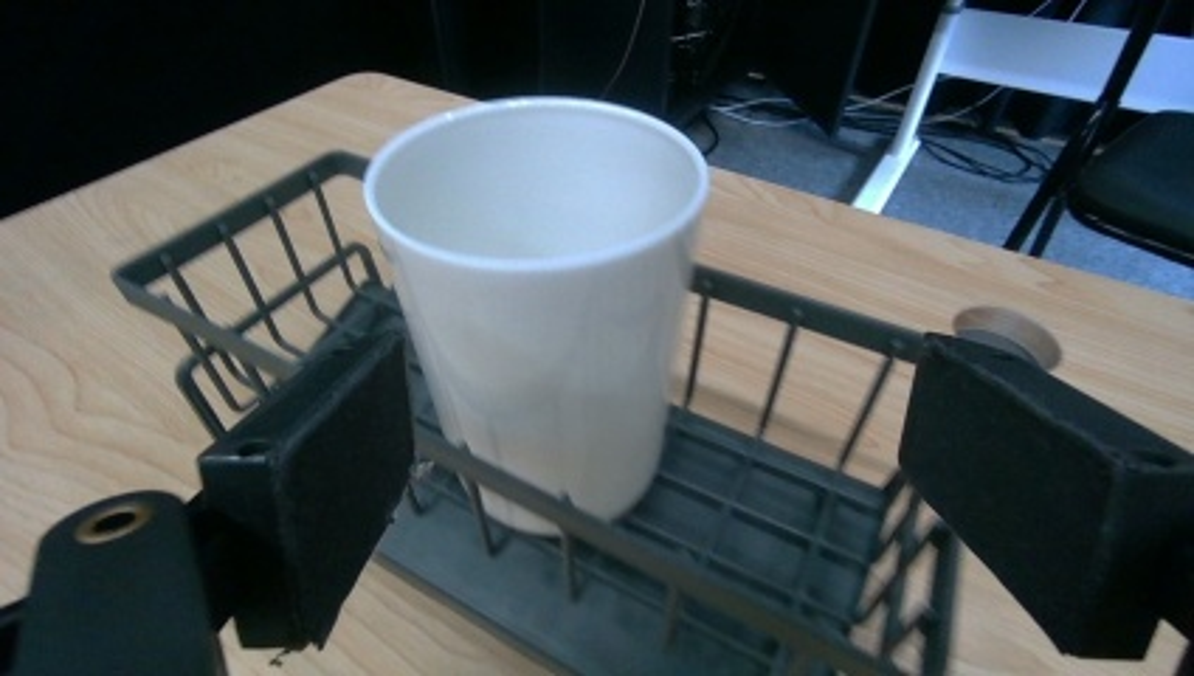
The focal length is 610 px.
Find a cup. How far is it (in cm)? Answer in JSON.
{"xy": [544, 297], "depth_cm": 11.2}
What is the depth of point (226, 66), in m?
0.949
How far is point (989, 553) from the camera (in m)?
0.076
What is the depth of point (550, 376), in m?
0.127
